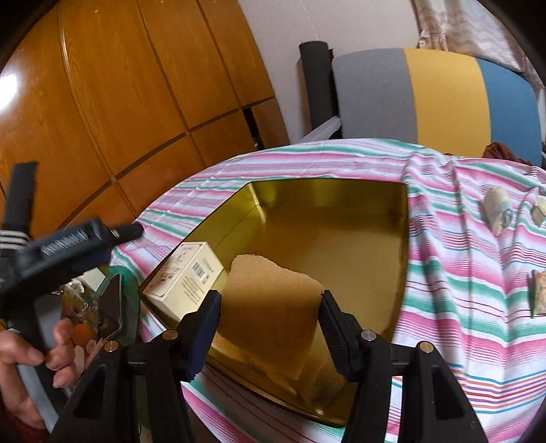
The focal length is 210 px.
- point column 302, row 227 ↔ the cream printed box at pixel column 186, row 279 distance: 0.18 m
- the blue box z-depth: not in this picture
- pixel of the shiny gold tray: column 324, row 221
